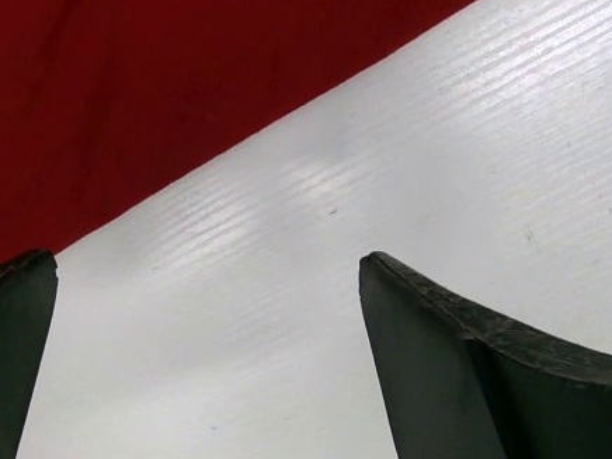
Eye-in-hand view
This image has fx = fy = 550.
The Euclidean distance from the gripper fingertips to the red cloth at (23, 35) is 4.3 inches.
